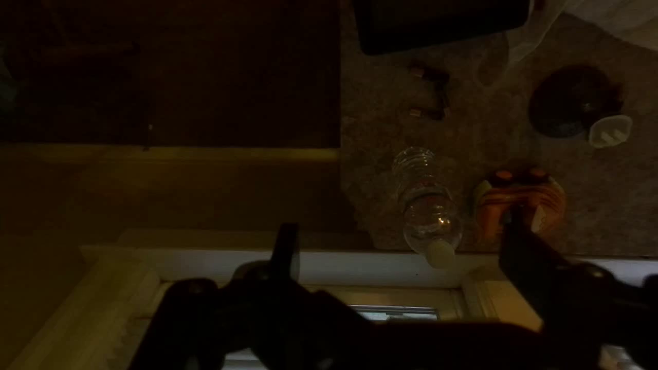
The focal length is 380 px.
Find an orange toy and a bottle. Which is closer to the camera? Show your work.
Orange toy: at (531, 190), depth ~ 49.6 cm
Bottle: at (428, 207), depth ~ 40.3 cm
Compare the depths: 40.3 < 49.6
Closer: bottle
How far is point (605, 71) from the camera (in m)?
0.451
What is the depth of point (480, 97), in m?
0.475
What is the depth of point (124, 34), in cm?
98.8
